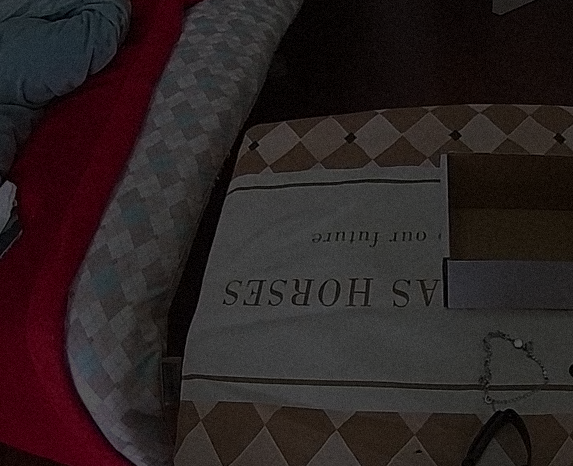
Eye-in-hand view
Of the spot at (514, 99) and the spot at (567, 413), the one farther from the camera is the spot at (514, 99).
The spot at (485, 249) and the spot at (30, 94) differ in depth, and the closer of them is the spot at (485, 249).
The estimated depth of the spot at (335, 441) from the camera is 351 mm.
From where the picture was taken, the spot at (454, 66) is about 1394 mm away.
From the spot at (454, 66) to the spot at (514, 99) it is 238 mm.
